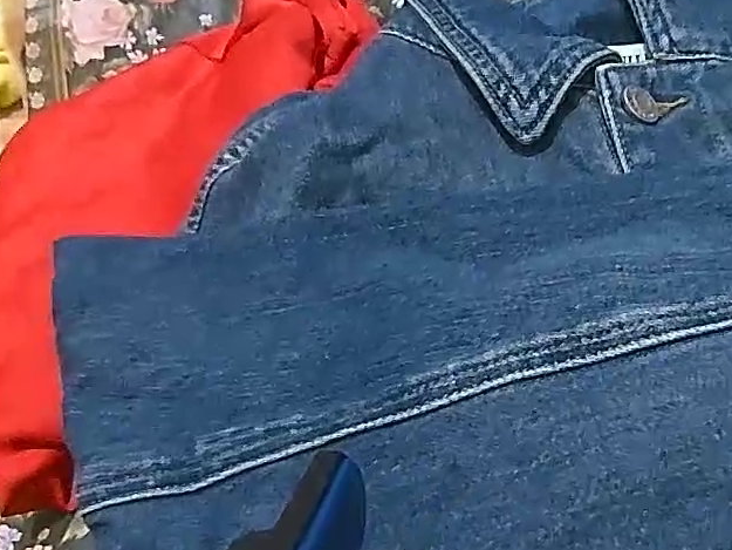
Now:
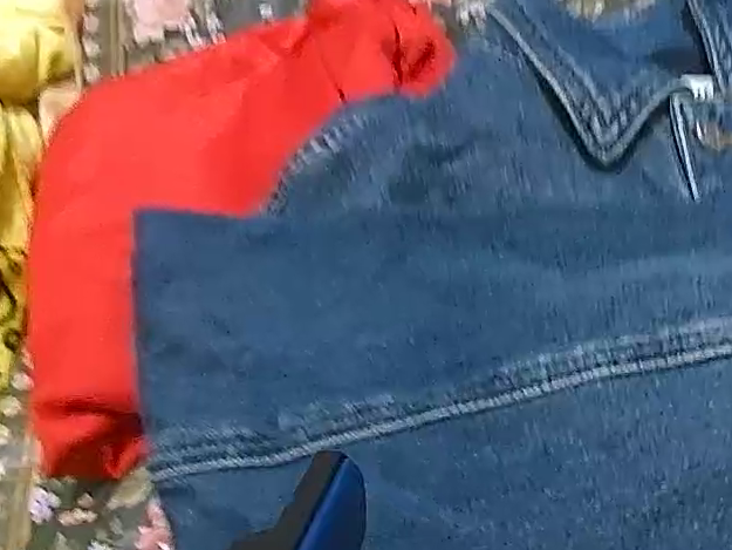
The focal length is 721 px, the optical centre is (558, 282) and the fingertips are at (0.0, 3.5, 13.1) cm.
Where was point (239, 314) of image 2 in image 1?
[154, 337]
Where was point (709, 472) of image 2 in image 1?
[629, 483]
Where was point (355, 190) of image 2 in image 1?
[267, 198]
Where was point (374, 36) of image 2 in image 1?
[291, 35]
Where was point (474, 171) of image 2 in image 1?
[386, 166]
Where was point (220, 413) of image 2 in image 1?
[139, 442]
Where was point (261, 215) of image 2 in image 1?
[182, 231]
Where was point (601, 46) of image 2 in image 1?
[520, 20]
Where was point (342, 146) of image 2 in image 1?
[252, 153]
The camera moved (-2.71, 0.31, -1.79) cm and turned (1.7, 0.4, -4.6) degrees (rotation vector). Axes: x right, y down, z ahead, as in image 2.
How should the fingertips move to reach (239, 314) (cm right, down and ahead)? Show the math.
Same point in image 1: (154, 337)
Lens distortion: too large to triangulate
Estimated depth ≈ 22.4 cm
Right of the camera ≈ -10.7 cm
Down from the camera ≈ 1.1 cm
From the fingertips = (right, down, depth) - fingertips = (-10.7, 1.1, 22.4) - (0.0, 3.5, 13.1) = (-10.7, -2.4, 9.3) cm
Between the fingers? no
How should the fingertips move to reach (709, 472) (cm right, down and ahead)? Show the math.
Same point in image 1: (629, 483)
Lens distortion: small
Without the rotation = (629, 483) rotated by (-1.7, -0.4, 4.6) degrees = (607, 511)
Disparity in x = 607 - 709 = -102 px
Pixels from centre = 607 - 558 = 49 px
Depth = (focal length * move right - pixels from centre * move ahead) / disparity = (721 * (-2.71) - 49 * (-1.79)) / (-102) = (-1953.91 - (-87.71)) / (-102) = -1866.2 / (-102) = 18.3 cm
Right of the camera ≈ 4.0 cm
Down from the camera ≈ 5.0 cm
From the fingertips = (right, down, depth) - fingertips = (4.0, 5.0, 18.3) - (0.0, 3.5, 13.1) = (4.0, 1.5, 5.2) cm
Between the fingers? no
